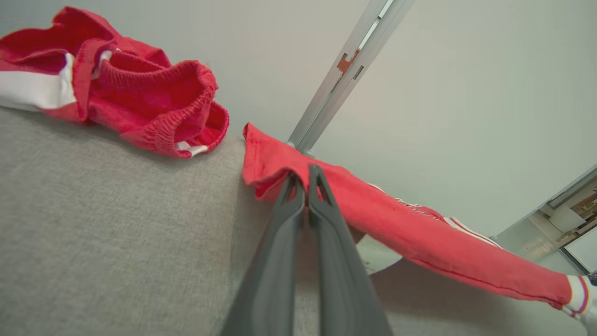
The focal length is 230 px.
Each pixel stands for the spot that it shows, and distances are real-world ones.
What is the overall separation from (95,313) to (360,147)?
0.63 meters

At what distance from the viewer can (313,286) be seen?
0.17 metres

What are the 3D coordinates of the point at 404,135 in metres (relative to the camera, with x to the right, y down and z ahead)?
(0.301, -0.070, 0.643)

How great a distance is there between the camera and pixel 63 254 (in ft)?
0.37

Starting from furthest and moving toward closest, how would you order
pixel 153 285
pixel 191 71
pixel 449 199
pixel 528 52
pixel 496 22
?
pixel 449 199, pixel 528 52, pixel 496 22, pixel 191 71, pixel 153 285

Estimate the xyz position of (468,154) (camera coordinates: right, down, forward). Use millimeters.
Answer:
(528, -18, 697)

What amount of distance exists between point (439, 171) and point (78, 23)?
0.86m

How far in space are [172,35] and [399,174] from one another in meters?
0.71

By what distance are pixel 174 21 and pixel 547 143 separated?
3.662ft

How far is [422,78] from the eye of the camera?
0.56m

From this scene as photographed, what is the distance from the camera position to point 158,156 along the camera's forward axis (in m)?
0.20

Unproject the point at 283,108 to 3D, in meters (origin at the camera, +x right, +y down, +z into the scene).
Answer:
(-0.038, -0.130, 0.574)

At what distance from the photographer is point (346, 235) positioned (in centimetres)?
7.2

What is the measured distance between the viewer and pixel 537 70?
1.850 feet

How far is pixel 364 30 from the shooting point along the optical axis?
0.49m

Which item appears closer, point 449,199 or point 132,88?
point 132,88

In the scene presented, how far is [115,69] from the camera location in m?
0.16

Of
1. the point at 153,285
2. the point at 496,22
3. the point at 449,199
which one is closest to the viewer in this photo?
the point at 153,285

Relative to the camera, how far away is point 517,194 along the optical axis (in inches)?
32.32

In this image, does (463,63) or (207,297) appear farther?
(463,63)

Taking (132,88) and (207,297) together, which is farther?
(132,88)

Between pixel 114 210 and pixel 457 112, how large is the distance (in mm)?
746

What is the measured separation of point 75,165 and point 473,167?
0.93 meters
